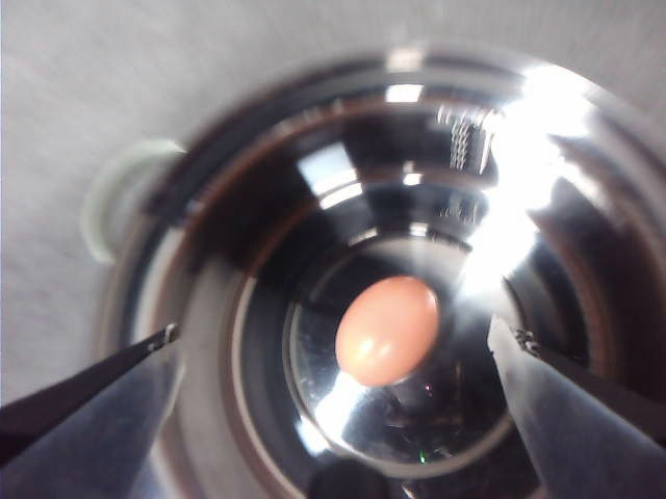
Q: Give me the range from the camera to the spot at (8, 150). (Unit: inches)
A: About 16.3in.
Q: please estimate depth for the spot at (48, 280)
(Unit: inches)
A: 14.3in.
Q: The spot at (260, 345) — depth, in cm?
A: 25.9cm from the camera.
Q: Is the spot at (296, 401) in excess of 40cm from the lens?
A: no
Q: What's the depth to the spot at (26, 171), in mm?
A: It's roughly 404mm from the lens.
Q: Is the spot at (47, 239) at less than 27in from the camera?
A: yes
